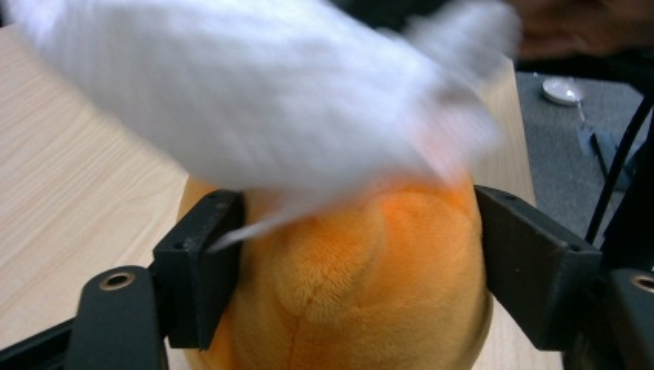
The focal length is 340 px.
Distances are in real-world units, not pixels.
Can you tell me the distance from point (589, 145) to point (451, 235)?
1459mm

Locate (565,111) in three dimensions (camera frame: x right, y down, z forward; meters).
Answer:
(0.954, -0.295, 1.330)

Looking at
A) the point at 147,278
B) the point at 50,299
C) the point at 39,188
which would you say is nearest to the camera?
the point at 147,278

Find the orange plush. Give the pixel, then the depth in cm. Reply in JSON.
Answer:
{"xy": [363, 284], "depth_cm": 6.5}

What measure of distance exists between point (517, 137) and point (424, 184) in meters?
0.219

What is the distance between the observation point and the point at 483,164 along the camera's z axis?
0.772ft

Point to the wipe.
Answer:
(255, 99)

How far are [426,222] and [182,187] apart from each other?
193 millimetres

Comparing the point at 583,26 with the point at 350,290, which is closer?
the point at 350,290

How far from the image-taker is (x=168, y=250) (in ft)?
0.211

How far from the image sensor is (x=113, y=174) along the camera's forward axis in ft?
0.767

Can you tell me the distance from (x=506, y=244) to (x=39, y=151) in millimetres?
316

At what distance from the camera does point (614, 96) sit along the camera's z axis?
54.80 inches

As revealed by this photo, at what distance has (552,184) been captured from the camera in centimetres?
107.8

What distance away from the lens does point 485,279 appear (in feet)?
0.272

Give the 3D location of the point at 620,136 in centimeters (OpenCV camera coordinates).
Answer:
(108.1, -18.0, 122.2)

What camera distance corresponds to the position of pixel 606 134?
1212 mm

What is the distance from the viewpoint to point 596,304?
6.2cm

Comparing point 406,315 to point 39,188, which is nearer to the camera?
point 406,315
